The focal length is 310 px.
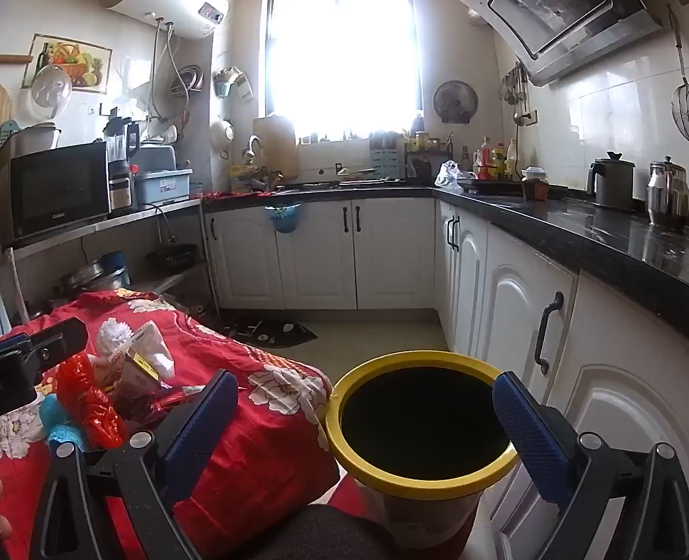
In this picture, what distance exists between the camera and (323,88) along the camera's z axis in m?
1.922

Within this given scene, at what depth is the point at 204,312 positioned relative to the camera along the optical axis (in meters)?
1.627

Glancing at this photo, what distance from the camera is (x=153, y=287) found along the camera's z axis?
126.9cm

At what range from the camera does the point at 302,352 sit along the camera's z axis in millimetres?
1494

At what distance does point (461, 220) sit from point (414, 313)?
0.779 m

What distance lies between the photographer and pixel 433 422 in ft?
1.636

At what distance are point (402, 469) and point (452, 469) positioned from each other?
93 mm

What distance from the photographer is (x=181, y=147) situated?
1778mm

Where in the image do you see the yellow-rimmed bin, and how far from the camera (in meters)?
(419, 482), 0.258 meters

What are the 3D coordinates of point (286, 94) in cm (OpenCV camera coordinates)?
(-44.4, -135.1, 196.7)

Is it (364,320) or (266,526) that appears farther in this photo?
(364,320)

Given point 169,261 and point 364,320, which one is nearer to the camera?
point 169,261

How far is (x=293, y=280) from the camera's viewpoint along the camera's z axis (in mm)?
1693

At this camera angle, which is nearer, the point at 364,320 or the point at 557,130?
the point at 557,130

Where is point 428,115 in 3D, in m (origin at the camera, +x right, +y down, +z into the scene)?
(0.538, -1.088, 1.804)

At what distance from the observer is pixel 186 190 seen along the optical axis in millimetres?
1536

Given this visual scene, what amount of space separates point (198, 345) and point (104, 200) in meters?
0.799

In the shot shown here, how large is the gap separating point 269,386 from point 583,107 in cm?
137.5
